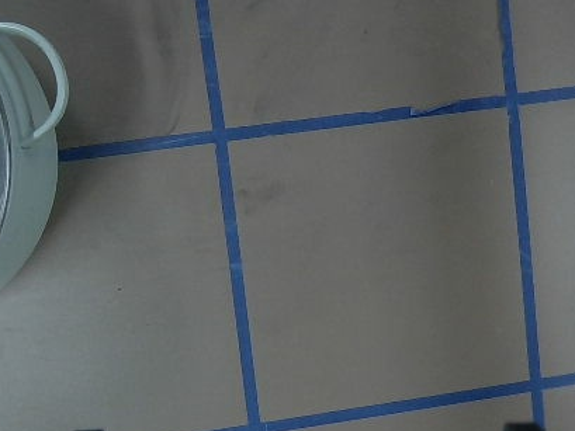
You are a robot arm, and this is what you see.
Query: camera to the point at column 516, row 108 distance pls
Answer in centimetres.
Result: I'd estimate 53.1 centimetres.
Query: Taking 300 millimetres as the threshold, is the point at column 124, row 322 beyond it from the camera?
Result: Yep.
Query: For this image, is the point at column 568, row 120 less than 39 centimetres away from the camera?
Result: Nope.
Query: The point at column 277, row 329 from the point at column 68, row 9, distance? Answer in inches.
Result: About 11.6 inches apart.
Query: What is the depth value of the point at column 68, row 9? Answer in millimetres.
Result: Roughly 476 millimetres from the viewpoint.
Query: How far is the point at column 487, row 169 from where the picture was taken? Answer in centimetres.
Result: Somewhere near 53.3 centimetres.
